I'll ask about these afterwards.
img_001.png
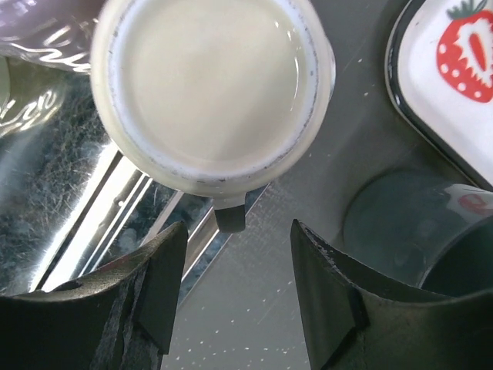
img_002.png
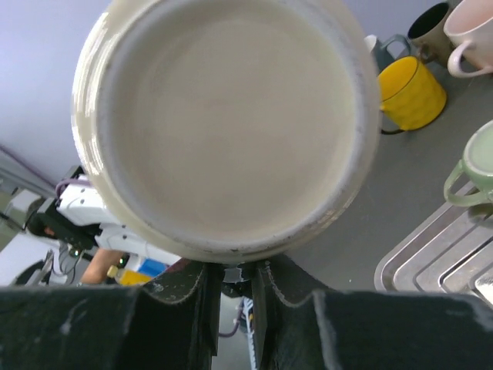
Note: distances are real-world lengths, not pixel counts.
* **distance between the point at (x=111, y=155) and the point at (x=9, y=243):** 3902 mm
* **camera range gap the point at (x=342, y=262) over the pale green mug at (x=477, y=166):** 199 mm
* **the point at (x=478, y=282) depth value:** 309 mm
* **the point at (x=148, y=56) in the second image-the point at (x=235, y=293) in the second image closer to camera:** the point at (x=148, y=56) in the second image
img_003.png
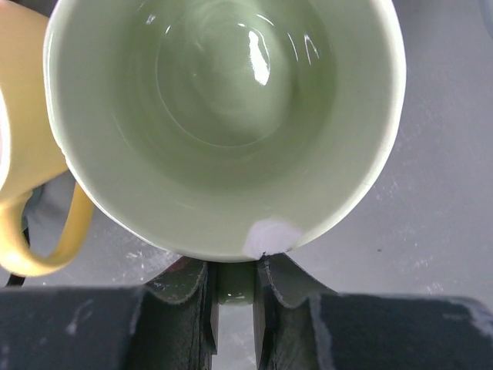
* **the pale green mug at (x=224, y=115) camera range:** 155 mm
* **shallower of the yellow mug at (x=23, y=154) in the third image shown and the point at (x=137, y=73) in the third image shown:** the yellow mug at (x=23, y=154) in the third image shown
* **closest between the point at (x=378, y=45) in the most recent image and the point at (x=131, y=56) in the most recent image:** the point at (x=378, y=45) in the most recent image
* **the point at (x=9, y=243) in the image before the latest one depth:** 3080 mm
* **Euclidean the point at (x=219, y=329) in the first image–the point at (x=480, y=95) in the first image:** 252 mm
